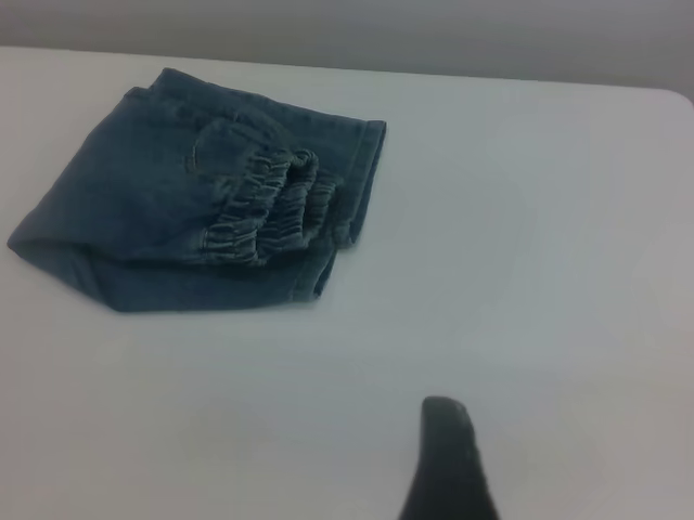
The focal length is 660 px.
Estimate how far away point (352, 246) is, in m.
0.59
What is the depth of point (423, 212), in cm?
61.7
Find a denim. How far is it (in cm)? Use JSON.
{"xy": [208, 197], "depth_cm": 56.4}
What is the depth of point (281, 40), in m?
0.81
